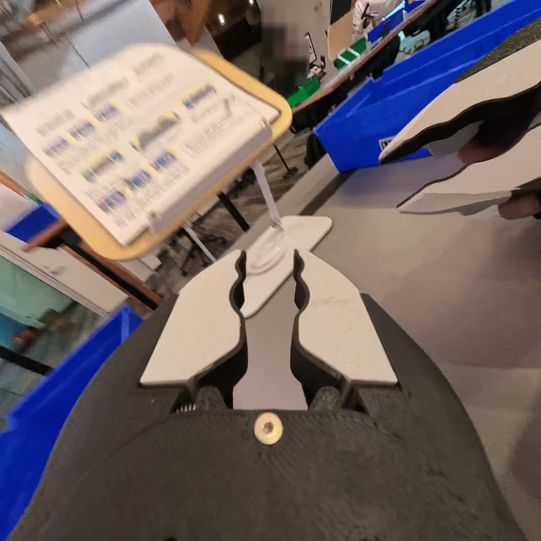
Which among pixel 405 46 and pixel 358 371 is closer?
pixel 358 371

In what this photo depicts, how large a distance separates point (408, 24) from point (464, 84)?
3468 millimetres

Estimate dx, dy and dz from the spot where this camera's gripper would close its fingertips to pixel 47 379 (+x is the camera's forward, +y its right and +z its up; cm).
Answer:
(18.7, -32.5, -16.9)

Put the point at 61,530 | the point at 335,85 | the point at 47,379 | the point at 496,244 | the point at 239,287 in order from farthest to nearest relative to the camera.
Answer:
the point at 335,85 > the point at 47,379 > the point at 496,244 > the point at 239,287 > the point at 61,530

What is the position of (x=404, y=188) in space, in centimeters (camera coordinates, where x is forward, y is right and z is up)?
(33.5, 19.8, 12.0)

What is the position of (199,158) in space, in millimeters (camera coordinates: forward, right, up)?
(307, -96, 151)

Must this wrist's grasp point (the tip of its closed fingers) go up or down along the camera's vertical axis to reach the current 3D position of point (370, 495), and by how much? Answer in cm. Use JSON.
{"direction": "down", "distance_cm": 5.0}

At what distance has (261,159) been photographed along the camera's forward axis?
493.1cm

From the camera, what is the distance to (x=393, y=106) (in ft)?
1.072

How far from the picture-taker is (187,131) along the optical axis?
324 mm

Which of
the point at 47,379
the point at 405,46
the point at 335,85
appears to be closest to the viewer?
the point at 47,379

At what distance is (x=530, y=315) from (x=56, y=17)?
4.963m

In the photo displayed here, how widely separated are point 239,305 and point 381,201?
1.059 feet

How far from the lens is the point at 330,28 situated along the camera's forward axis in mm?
1910

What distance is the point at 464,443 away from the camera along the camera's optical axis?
0.164 ft

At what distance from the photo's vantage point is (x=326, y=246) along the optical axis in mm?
345

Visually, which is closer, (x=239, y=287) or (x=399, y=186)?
(x=239, y=287)

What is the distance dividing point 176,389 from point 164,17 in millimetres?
7589

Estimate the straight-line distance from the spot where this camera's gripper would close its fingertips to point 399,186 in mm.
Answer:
304

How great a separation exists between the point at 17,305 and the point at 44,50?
4.039 metres

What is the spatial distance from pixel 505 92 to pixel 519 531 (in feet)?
0.638

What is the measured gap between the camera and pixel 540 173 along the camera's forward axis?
119 millimetres

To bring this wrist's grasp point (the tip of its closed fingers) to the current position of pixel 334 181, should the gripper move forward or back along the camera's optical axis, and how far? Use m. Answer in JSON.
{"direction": "forward", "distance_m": 0.346}

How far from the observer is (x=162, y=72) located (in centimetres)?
36.7

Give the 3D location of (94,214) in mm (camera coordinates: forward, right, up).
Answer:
(284, -221, 71)

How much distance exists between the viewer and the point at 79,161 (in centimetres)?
30.9

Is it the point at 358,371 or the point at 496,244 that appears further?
the point at 496,244
